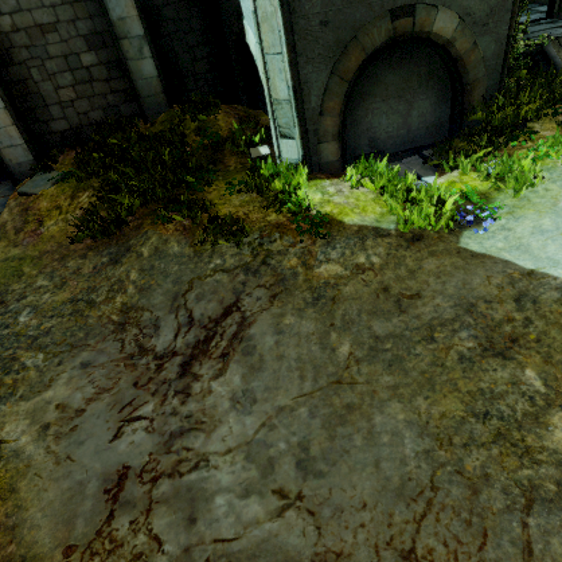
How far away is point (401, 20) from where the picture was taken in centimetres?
720

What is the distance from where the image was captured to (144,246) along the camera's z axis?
23.7 ft

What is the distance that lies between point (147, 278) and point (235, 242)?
1.49 metres

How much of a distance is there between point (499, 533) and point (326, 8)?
7317 millimetres

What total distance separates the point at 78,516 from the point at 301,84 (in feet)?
22.3

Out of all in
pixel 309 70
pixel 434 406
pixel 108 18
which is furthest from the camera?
pixel 108 18

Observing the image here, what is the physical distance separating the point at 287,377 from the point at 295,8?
5523 mm

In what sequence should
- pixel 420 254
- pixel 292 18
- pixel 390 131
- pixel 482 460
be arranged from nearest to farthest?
pixel 482 460 → pixel 420 254 → pixel 292 18 → pixel 390 131

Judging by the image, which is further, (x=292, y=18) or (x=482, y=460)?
(x=292, y=18)

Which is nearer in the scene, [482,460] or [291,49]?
[482,460]

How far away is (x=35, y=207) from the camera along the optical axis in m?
9.24

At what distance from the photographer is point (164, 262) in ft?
22.9

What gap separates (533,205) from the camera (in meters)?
6.55

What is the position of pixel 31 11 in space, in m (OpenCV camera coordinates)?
(-5.20, -5.66, 9.97)

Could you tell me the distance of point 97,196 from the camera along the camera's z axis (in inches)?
336

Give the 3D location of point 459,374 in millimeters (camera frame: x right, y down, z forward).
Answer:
(2016, 1058, 4631)

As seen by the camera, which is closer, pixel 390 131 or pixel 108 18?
pixel 390 131

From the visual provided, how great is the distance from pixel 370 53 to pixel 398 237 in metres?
3.37

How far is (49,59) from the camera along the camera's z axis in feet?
34.3

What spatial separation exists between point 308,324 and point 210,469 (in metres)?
2.15

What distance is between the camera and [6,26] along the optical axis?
32.8 feet

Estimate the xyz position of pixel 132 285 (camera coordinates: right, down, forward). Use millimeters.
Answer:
(-2226, 89, 6816)

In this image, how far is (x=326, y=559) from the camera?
3479mm
